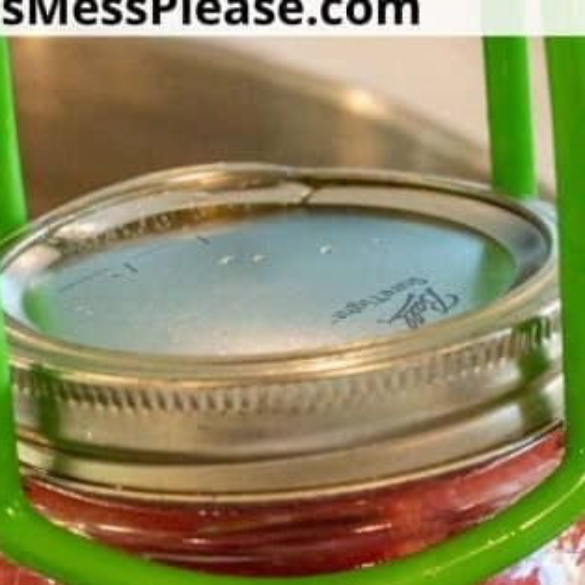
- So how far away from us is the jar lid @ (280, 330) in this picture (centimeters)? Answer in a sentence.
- From the viewpoint of this photo, the jar lid @ (280, 330) is 41.5 centimeters away.
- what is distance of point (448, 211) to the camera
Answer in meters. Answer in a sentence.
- The distance from the camera to point (448, 211) is 0.443 meters.
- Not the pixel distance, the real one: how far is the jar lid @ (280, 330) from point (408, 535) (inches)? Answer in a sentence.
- Measured in 3D, the distance from the jar lid @ (280, 330) to point (408, 535) is 1.3 inches.
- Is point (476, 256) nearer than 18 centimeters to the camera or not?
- No
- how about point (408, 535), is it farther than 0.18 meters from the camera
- Yes
